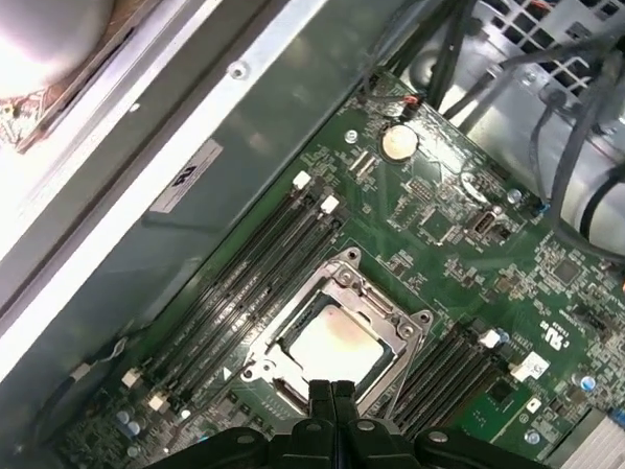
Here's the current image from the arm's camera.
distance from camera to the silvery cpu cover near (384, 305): 23.6 centimeters
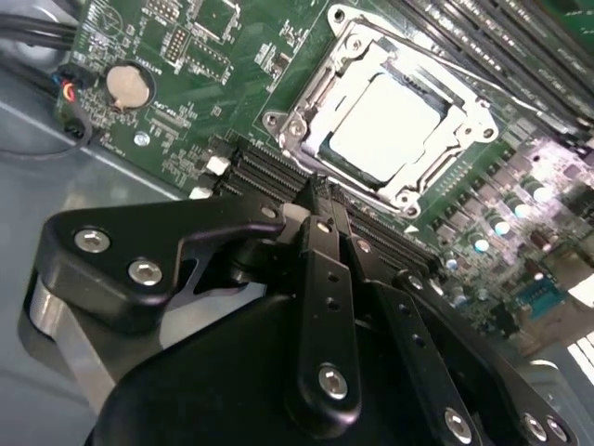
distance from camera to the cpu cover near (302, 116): 17.8 centimeters
